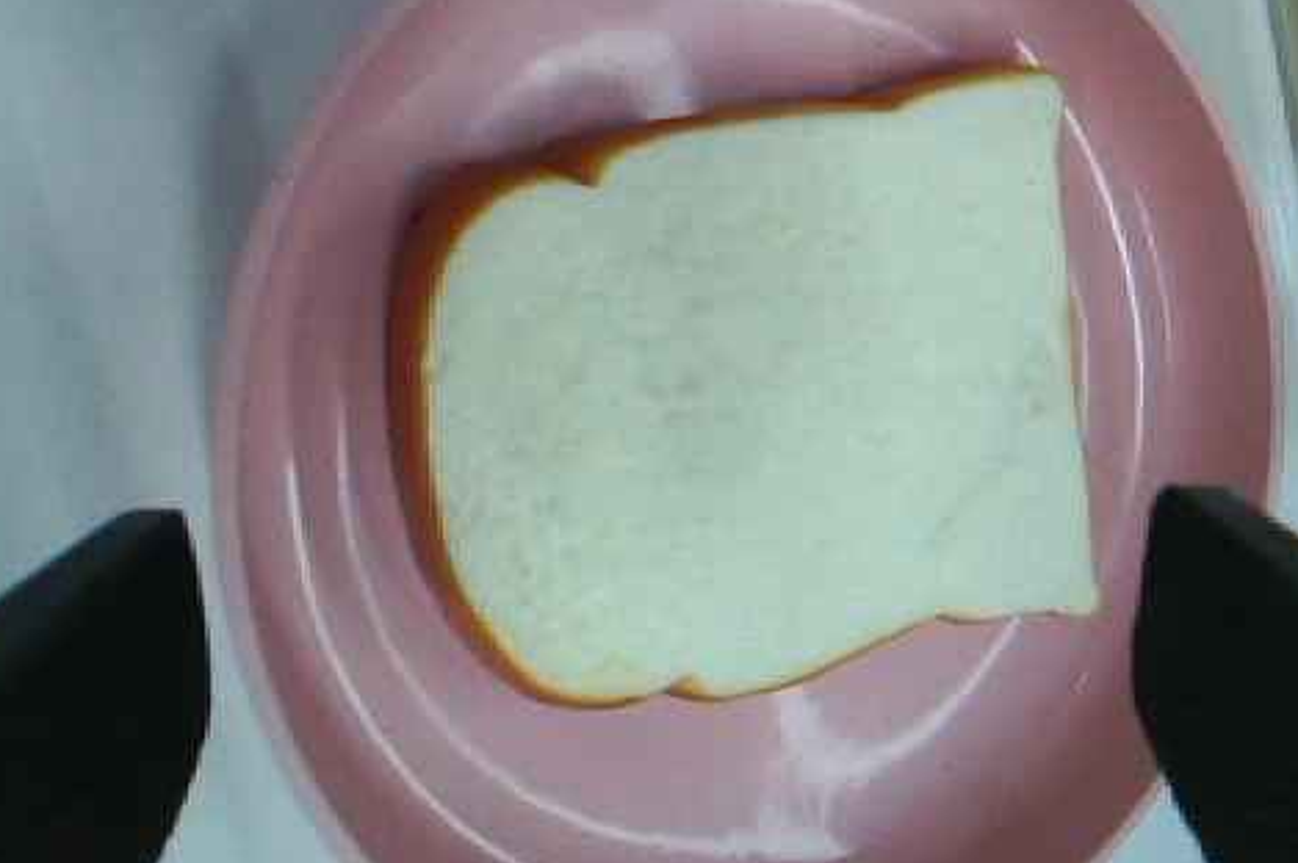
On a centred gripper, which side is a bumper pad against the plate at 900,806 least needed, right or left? left
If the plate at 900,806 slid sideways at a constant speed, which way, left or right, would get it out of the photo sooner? right
